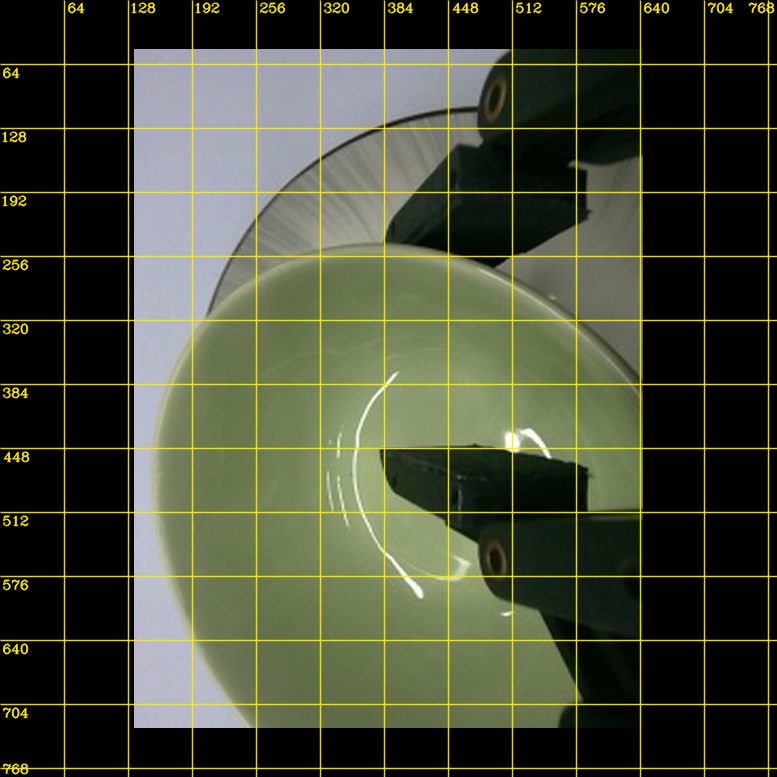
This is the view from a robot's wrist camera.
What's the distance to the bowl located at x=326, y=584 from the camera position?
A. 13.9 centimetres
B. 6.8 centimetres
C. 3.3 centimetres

A

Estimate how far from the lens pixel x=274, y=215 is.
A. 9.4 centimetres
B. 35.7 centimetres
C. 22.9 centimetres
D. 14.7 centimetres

D

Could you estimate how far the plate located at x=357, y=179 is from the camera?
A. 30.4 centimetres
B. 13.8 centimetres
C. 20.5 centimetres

B

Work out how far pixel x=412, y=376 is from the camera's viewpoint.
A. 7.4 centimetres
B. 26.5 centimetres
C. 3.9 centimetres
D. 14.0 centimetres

D

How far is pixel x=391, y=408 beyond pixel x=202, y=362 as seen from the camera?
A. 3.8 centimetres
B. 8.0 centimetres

A

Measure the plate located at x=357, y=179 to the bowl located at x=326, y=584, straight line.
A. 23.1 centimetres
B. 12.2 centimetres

B

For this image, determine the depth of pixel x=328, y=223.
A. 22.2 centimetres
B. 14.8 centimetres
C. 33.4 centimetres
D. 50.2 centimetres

B

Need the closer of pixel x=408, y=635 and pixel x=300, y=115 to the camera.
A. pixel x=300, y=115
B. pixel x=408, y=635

B

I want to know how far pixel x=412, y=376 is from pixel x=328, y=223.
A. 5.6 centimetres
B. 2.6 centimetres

A

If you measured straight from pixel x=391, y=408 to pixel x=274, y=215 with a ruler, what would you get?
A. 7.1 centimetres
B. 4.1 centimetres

A

